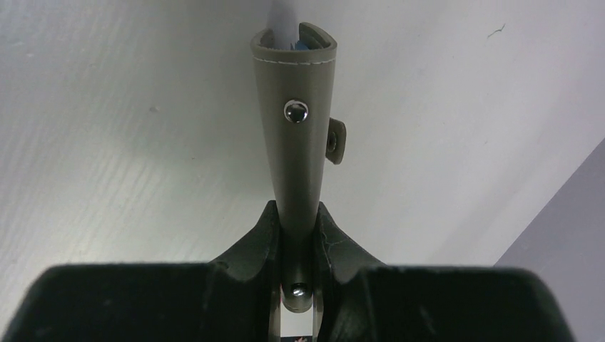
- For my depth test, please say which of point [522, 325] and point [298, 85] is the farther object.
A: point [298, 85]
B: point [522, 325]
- A: point [298, 85]
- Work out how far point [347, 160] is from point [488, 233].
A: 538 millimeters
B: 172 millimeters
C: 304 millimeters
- C: 304 millimeters
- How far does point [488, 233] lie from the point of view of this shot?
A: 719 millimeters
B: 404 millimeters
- B: 404 millimeters
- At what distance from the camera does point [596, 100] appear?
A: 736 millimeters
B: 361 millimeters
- B: 361 millimeters
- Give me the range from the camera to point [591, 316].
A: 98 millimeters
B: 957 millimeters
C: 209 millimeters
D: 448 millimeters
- D: 448 millimeters
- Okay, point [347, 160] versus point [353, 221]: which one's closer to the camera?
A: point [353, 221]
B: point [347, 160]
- B: point [347, 160]
